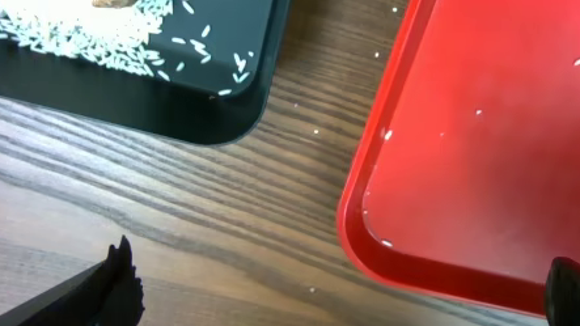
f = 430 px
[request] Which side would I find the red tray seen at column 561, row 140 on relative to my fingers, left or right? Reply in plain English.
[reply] Relative to the end effector, the red tray seen at column 561, row 140 falls on the right.
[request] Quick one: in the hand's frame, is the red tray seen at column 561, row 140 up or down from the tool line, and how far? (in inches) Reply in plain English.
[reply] The TCP, moving up or down in the gripper's own frame to center on the red tray seen at column 561, row 140, needs to go 1.4 inches down.
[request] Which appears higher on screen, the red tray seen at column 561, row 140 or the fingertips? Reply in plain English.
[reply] The red tray seen at column 561, row 140 is higher in the photo.
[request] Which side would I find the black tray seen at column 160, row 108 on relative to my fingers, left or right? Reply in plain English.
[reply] Relative to the end effector, the black tray seen at column 160, row 108 falls on the left.
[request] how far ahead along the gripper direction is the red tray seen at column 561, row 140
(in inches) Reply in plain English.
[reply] Along where the gripper points, the separation between its tips and the red tray seen at column 561, row 140 is 5.3 inches.
